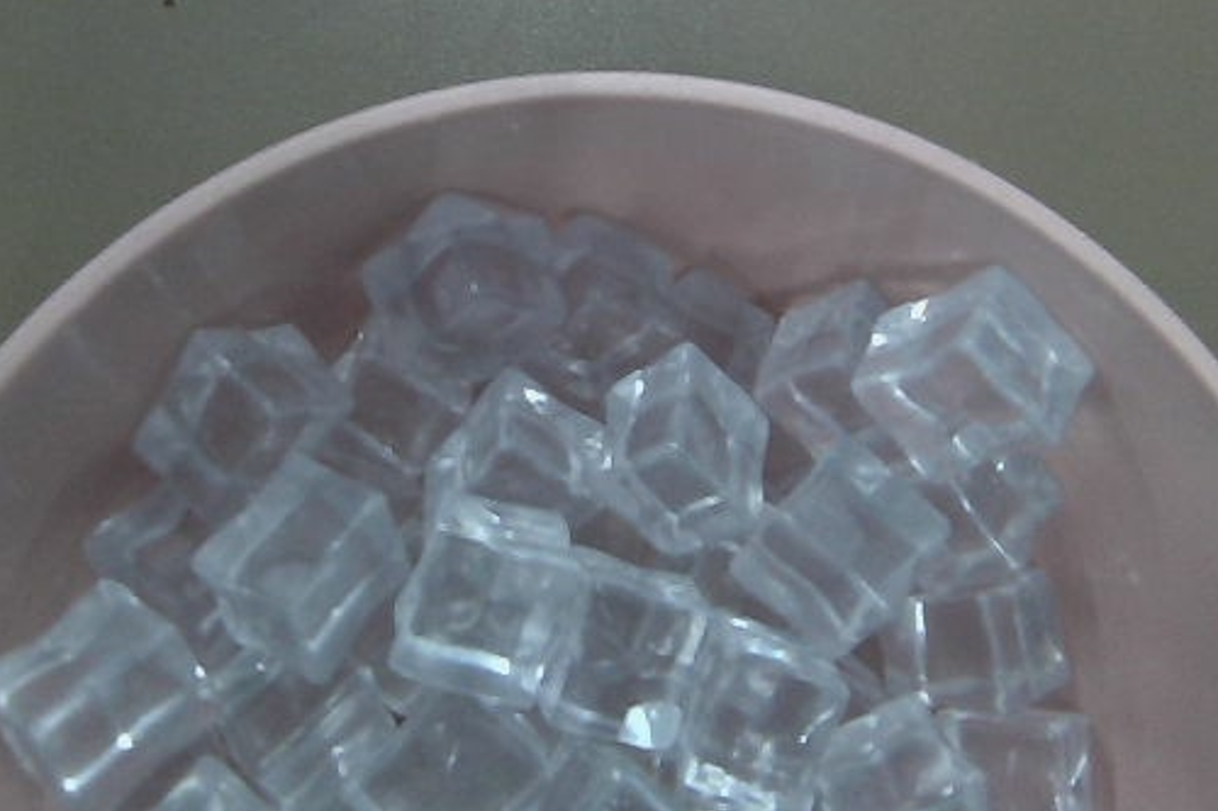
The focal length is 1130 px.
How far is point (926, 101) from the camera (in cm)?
25.7
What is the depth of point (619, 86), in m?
0.148
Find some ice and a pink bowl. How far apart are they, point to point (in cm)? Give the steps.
Ice: at (96, 705), depth ≈ 16.0 cm
Pink bowl: at (1180, 558), depth ≈ 16.7 cm
Offset in the image plane ≈ 15.9 cm
Depth offset = 16.7 - 16.0 = 0.7 cm
Distance = √(offset in the image plane² + depth offset²) = √(15.9² + 0.7²) = 15.9 cm
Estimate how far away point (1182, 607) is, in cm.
16.9
